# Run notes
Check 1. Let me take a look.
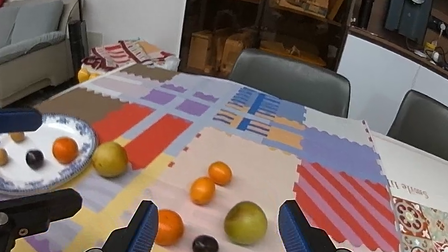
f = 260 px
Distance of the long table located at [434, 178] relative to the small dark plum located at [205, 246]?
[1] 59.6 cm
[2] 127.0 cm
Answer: 1
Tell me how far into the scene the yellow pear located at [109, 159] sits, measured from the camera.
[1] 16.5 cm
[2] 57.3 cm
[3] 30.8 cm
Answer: 3
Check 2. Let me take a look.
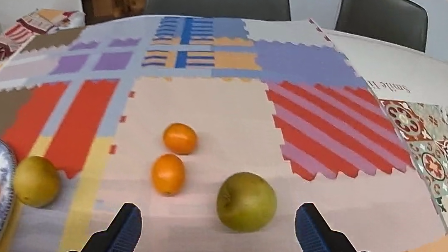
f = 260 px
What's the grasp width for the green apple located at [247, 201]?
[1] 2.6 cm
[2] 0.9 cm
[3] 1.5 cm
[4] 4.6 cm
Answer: 4
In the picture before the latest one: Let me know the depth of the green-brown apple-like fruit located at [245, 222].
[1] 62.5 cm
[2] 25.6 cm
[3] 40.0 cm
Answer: 2
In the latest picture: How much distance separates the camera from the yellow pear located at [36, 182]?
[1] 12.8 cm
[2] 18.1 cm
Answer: 2
